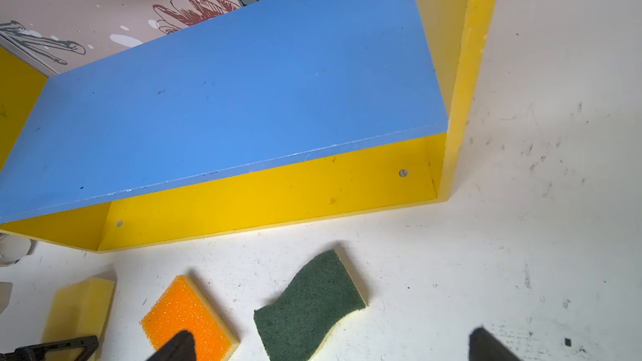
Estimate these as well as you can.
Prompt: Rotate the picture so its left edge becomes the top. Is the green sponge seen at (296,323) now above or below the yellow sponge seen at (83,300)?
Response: Below.

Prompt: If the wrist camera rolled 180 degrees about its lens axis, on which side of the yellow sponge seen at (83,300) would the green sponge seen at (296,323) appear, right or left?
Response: Left.

